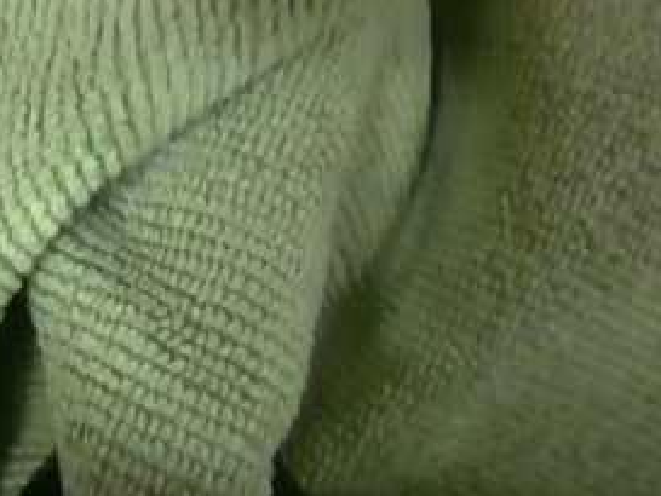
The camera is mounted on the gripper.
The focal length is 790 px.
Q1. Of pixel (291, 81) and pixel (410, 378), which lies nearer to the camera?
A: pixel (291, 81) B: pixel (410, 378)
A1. A: pixel (291, 81)

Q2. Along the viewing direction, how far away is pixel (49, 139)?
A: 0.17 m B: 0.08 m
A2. B: 0.08 m

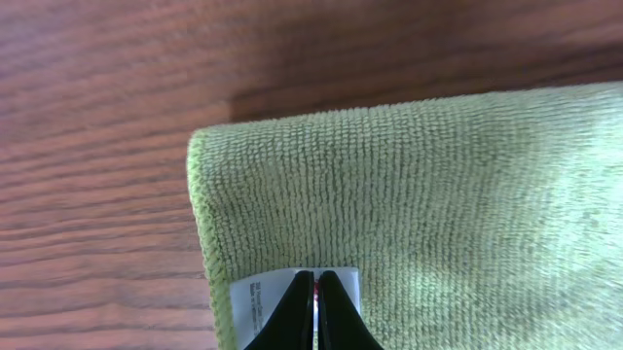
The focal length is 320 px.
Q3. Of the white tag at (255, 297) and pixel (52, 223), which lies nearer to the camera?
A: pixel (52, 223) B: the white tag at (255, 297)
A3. B: the white tag at (255, 297)

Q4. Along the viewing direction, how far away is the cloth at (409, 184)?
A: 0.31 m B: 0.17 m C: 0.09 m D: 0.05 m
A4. C: 0.09 m

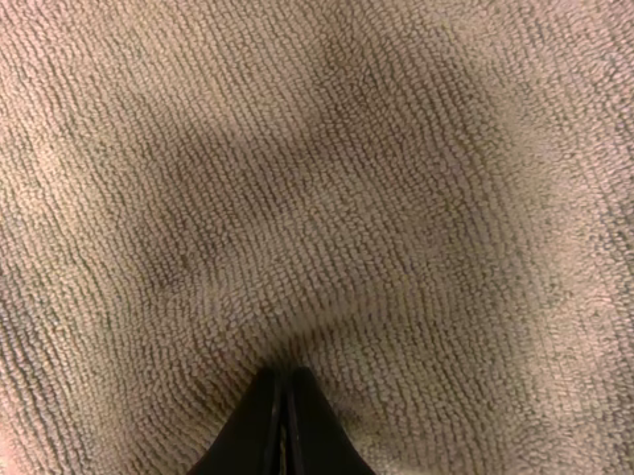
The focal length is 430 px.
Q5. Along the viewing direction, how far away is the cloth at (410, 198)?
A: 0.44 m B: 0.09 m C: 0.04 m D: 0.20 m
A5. B: 0.09 m

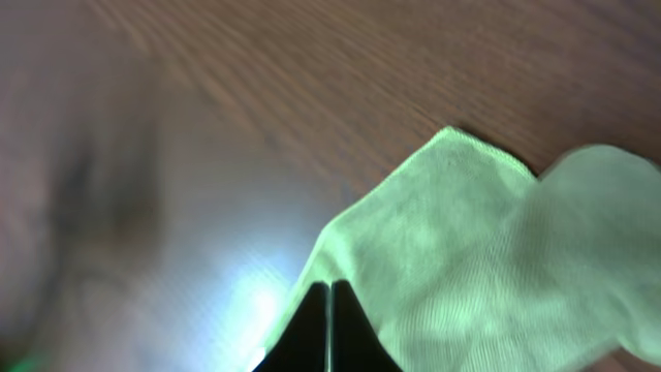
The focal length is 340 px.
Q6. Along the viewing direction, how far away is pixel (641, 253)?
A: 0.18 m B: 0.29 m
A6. A: 0.18 m

